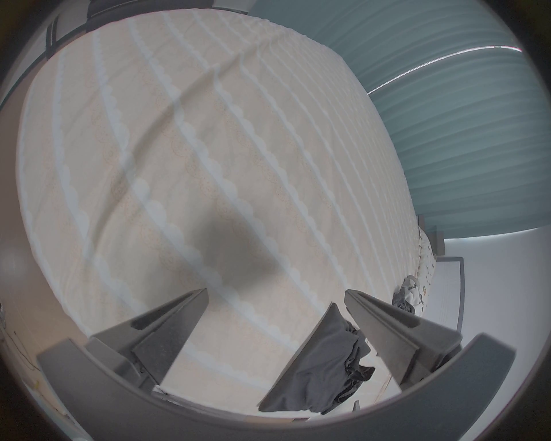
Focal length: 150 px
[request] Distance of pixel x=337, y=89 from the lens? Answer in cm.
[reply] 38.9 cm from the camera.
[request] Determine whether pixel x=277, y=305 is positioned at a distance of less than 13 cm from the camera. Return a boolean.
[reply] False
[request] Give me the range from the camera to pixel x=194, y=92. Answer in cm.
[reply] That's 14.4 cm.
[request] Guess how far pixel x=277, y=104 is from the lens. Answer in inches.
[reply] Roughly 8.7 in.
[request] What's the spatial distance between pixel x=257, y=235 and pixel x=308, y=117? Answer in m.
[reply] Approximately 0.261 m.
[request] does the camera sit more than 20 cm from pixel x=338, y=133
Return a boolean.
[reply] True
